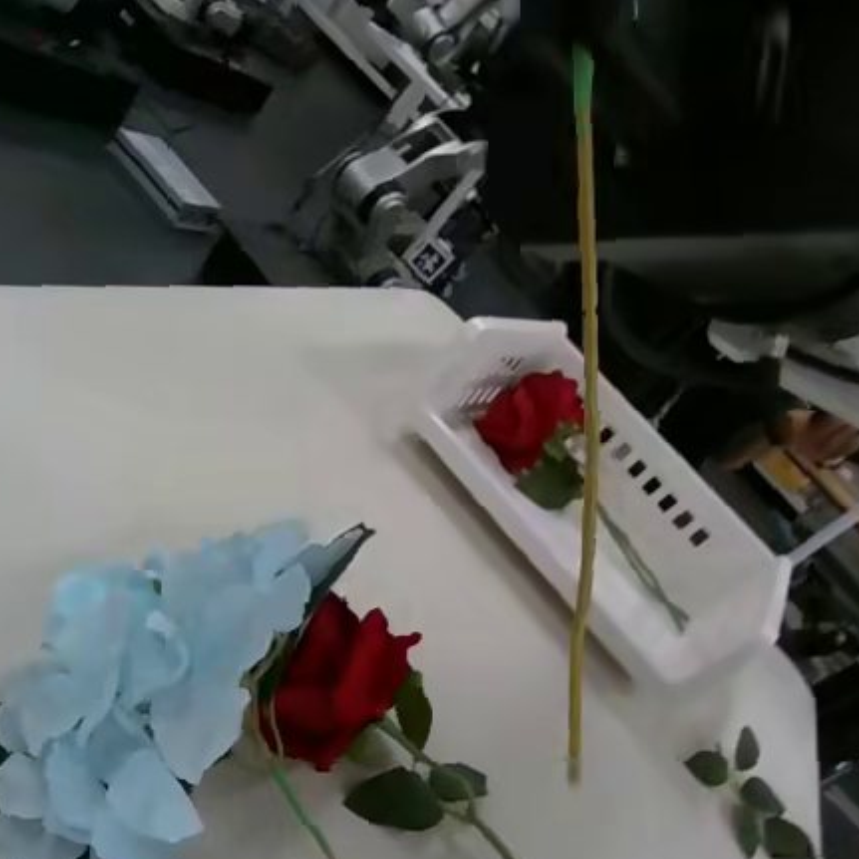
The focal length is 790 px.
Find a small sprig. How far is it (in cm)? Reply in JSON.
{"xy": [756, 814], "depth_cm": 64.4}
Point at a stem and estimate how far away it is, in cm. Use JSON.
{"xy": [471, 814], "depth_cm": 43.9}
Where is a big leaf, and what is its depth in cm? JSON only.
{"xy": [401, 796], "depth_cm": 41.0}
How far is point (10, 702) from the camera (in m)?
0.291
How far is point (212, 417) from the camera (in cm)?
54.8
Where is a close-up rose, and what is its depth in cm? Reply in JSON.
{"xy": [337, 676], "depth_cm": 37.7}
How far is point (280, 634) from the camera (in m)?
0.295
